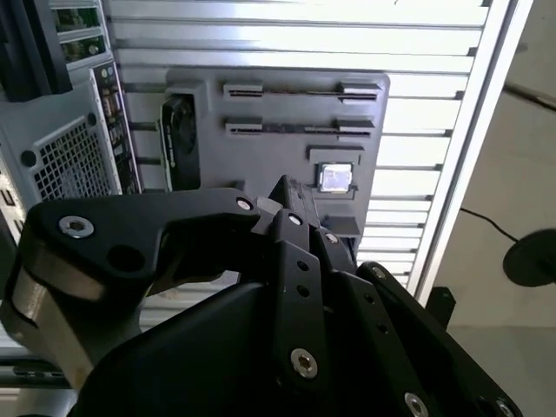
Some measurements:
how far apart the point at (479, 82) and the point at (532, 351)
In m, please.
1.903
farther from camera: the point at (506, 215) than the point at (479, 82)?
yes
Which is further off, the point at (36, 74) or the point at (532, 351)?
point at (532, 351)
